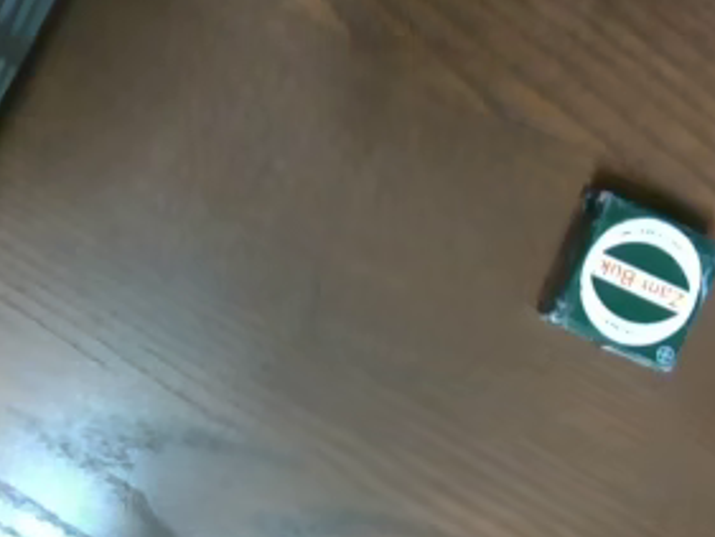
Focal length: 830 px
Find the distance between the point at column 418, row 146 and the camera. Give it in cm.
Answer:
Approximately 38.0 centimetres.
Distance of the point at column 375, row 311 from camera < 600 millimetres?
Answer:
Yep.
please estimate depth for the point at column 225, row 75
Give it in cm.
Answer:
Approximately 36.8 centimetres.
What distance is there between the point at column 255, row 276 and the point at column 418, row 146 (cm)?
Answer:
Approximately 9.4 centimetres.
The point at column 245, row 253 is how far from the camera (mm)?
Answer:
Approximately 372 millimetres.
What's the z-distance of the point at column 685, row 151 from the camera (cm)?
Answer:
Approximately 39.5 centimetres.
